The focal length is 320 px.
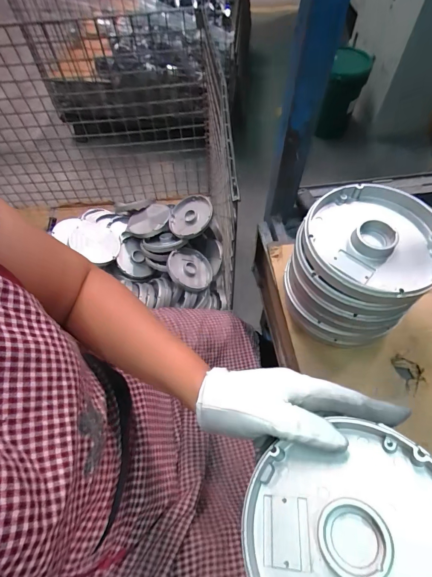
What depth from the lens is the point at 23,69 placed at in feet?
3.134

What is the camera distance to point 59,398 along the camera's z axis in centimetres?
23.3

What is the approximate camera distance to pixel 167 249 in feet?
3.029

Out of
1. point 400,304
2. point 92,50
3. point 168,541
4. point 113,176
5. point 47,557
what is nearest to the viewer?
point 47,557

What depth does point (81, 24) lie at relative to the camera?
1366 millimetres

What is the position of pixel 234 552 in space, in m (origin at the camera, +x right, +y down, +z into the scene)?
(0.023, 0.324, 0.392)

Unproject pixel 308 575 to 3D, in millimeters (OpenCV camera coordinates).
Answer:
(59, 184, 205)

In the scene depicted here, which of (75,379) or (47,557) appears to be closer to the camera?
(47,557)

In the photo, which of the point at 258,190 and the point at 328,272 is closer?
the point at 328,272

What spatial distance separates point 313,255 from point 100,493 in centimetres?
32.7

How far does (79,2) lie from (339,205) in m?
1.570

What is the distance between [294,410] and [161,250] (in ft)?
2.458

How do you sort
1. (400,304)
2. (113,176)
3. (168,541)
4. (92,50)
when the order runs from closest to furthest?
(400,304) → (168,541) → (113,176) → (92,50)

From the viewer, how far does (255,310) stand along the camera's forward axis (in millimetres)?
1287

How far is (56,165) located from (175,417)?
1.166 metres

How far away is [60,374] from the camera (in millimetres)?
239

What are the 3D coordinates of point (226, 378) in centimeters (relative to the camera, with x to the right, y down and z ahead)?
(0.9, 7.6, 27.3)

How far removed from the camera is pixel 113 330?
0.327 meters

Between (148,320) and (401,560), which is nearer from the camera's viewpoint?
(401,560)

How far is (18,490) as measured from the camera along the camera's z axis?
0.582ft

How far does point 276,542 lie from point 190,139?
4.118 feet

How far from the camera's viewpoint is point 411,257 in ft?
1.088

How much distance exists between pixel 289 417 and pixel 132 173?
51.18 inches
